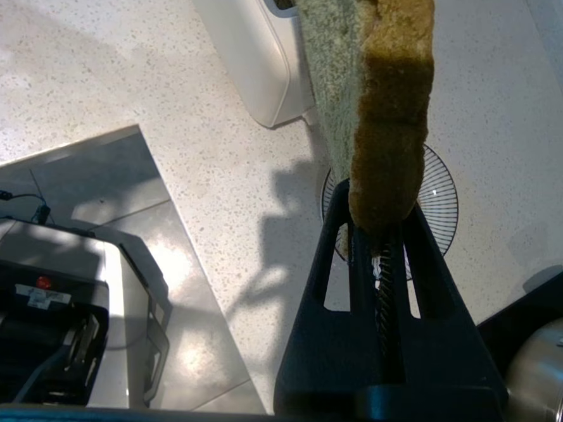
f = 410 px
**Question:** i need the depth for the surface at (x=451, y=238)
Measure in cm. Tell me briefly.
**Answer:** 49.9 cm or so.

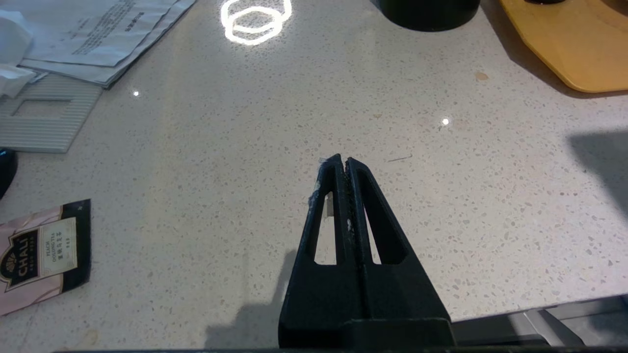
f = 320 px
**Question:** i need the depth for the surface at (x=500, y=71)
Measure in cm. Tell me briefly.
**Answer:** 36.5 cm or so.

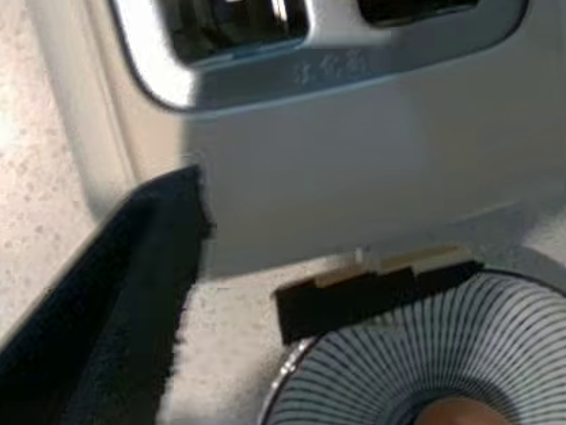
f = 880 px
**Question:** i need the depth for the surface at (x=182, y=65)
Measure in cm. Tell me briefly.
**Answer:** 19.0 cm or so.

